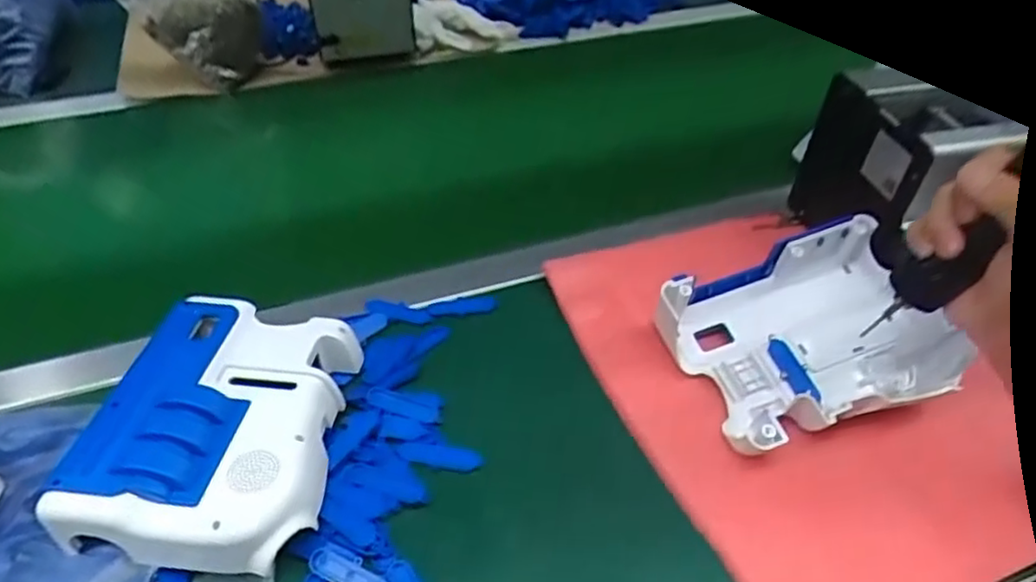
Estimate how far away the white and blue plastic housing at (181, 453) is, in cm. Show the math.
Endpoints: (233, 298), (156, 568)
Real size ≈ 18.2 cm
Size in the image = √((233 - 156)² + (568 - 298)²) = 281 px
Focal length ≈ 670 px
Distance = focal length · real size / size in the image = 670 · 18.2 / 281 = 43.4 cm
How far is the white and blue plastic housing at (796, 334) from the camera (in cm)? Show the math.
Endpoints: (721, 427), (969, 340)
Real size ≈ 18.3 cm
Size in the image = √((969 - 721)² + (427 - 340)²) = 263 px
Distance = focal length · real size / size in the image = 670 · 18.3 / 263 = 46.6 cm
